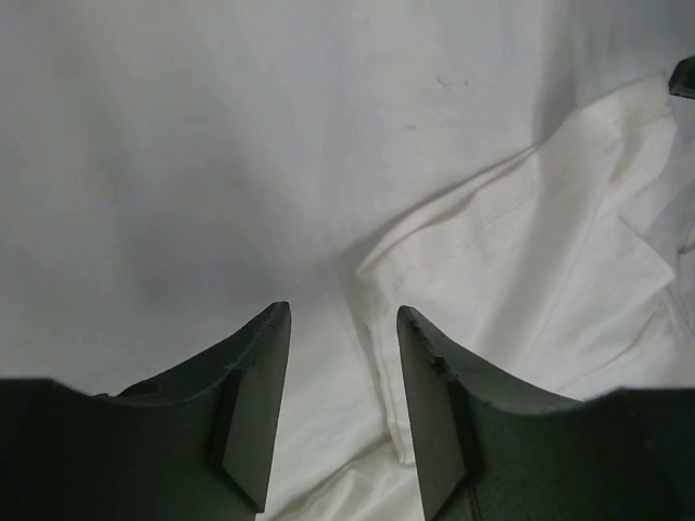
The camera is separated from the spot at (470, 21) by 17 centimetres.
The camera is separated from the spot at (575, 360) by 25 centimetres.
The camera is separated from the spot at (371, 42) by 16 centimetres.
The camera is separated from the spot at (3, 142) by 11 centimetres.
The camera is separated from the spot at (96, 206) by 13 centimetres.
